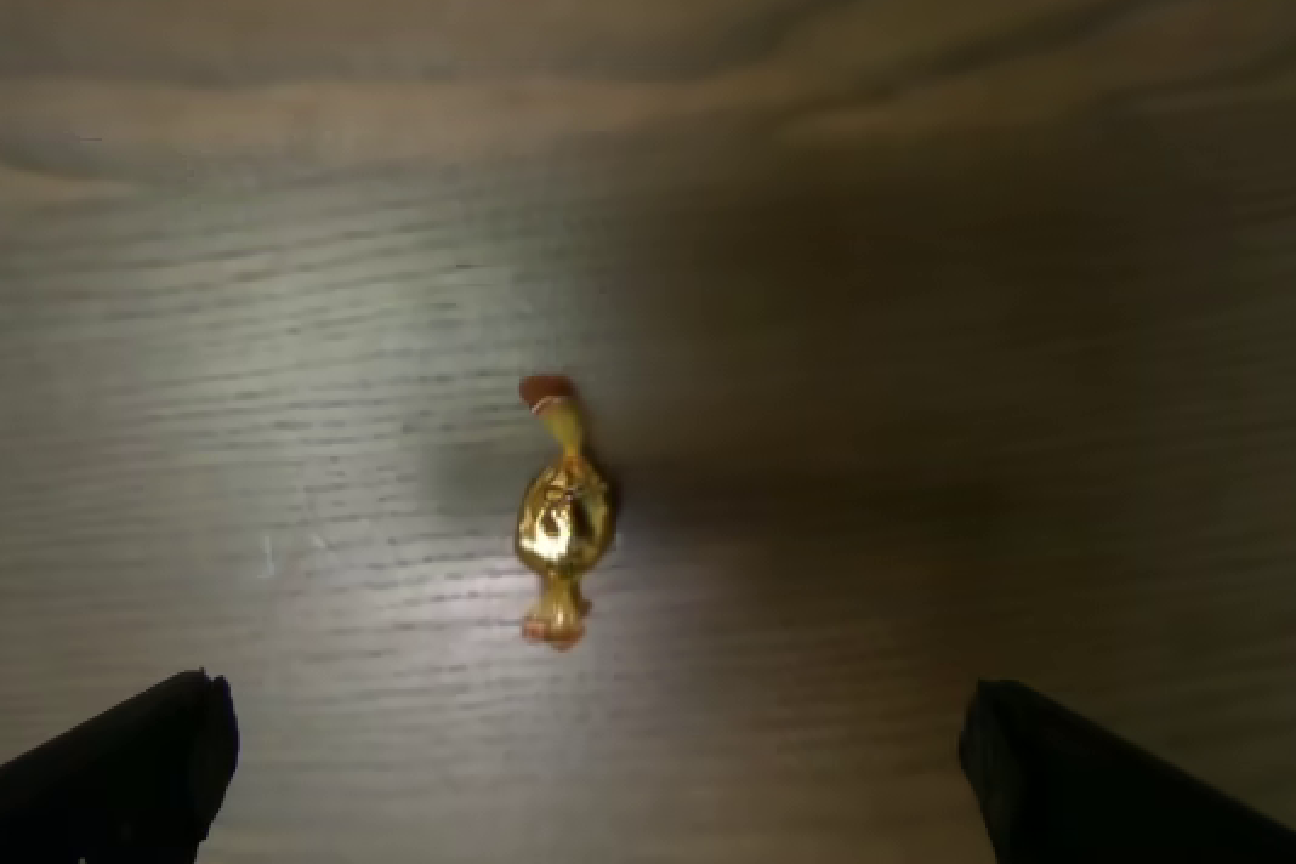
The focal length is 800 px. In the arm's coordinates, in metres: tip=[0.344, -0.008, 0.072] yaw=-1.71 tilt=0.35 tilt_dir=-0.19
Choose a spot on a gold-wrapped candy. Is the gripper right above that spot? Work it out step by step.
Gold-wrapped candy: at (566, 525)
Where the gripper would land: (605, 526)
Error right in the picture ≈ -0.008 m
Error up in the picture ≈ 0.001 m
Picture right, in the arm's axes = (cos(yaw), sin(yaw)) = (cos(-1.71), sin(-1.71)) = (-0.139, -0.990)
Picture up, in the arm's axes = (-sin(yaw), cos(yaw)) = (0.990, -0.139)
Move = error right · picture right + error up · picture up = -0.008 · (-0.139, -0.990) + 0.001 · (0.990, -0.139) = (0.002, 0.008) m
New position = tip + move = (0.344, -0.008) + (0.002, 0.008) = (0.346, 0.000) m
Distance to move = √(0.002² + 0.008²) = 0.008 m
Lined up (within 0.02 m)? 0.008 < 0.02, so yes
